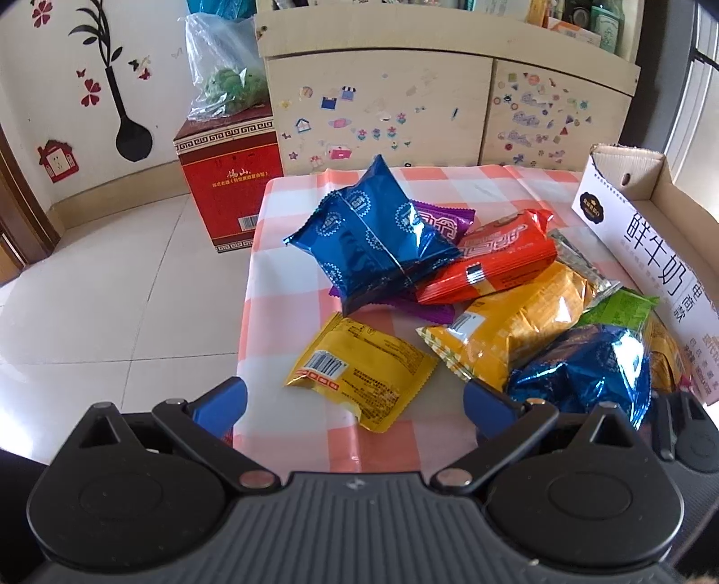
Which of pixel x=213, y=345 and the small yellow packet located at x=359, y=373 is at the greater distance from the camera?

Pixel x=213, y=345

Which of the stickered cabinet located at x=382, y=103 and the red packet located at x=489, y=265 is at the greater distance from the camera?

The stickered cabinet

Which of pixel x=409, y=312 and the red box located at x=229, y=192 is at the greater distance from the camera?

The red box located at x=229, y=192

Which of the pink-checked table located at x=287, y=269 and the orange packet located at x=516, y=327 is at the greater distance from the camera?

The pink-checked table

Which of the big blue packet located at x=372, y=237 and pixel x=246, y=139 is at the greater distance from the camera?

Pixel x=246, y=139

